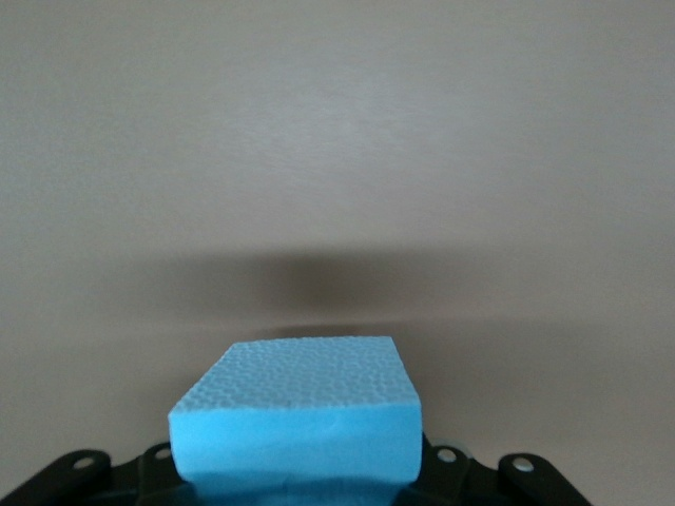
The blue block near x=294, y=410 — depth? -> Approximately 9.6 centimeters.
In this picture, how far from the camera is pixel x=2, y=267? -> Approximately 18.8 centimeters.
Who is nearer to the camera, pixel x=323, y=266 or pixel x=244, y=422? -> Pixel x=244, y=422.
